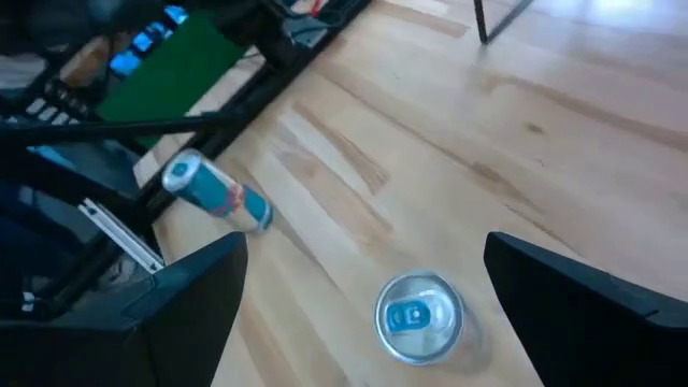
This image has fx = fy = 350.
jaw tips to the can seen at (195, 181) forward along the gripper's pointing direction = 251mm
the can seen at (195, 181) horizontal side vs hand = Left
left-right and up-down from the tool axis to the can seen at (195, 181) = Left 166mm, then down 62mm
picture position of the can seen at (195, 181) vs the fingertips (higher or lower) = Higher
